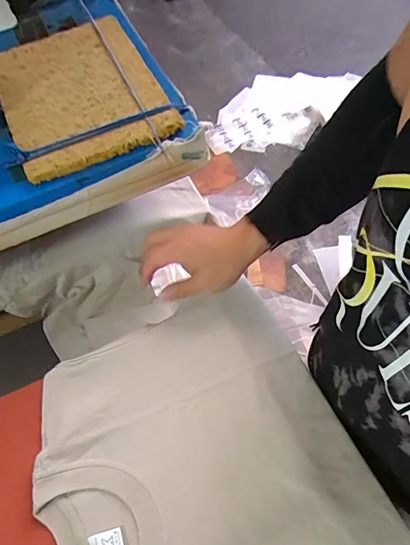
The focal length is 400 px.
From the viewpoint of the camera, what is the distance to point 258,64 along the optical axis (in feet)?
8.767

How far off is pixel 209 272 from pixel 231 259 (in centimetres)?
3.1

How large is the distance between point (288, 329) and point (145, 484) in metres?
1.151

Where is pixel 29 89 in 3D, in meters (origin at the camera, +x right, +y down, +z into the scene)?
(-0.216, -0.215, 0.563)

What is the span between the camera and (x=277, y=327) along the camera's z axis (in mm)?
490

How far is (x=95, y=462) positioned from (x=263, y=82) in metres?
2.460

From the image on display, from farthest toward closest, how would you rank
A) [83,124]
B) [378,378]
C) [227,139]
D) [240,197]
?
1. [227,139]
2. [240,197]
3. [83,124]
4. [378,378]

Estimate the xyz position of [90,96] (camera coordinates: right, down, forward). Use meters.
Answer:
(-0.137, -0.202, 0.547)

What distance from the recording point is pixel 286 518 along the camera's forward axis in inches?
13.97

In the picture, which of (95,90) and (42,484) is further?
(95,90)

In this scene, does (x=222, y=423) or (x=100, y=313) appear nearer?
(x=222, y=423)

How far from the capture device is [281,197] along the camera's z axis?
0.466m

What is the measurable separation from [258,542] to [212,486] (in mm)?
70

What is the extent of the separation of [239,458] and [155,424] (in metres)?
0.100

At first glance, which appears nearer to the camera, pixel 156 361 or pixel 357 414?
pixel 357 414

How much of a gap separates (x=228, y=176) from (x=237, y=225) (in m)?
1.570

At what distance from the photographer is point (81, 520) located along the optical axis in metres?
0.363

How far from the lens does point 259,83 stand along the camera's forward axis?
247.7cm

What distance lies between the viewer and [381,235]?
0.281 metres

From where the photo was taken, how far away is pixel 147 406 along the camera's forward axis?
0.429 metres

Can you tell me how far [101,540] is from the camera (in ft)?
1.139

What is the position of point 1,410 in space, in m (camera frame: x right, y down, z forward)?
(-0.232, 0.162, 0.446)

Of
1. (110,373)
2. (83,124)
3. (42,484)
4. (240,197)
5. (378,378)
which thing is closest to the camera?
(378,378)
